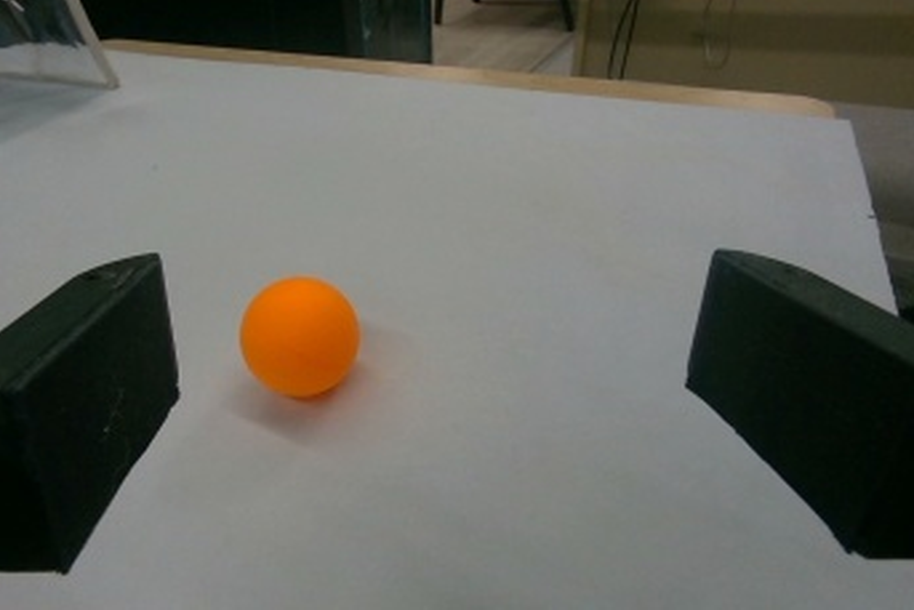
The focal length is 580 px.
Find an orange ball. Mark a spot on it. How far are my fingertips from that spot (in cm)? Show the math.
Where the fingertips would meet: pixel (436, 323), depth ≈ 11.2 cm
Orange ball: pixel (299, 334), depth ≈ 18.1 cm
Forward = object depth − fingertip depth = 18.1 − 11.2 = 6.9 cm
Right of the fingertips ≈ -3.7 cm
Down from the fingertips ≈ 0.7 cm
Distance = √(forward² + right² + down²) = √(6.9² + (-3.7)² + 0.7²) = 7.9 cm
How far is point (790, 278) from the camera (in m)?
0.081
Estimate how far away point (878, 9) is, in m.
1.170
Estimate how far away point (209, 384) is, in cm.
20.7
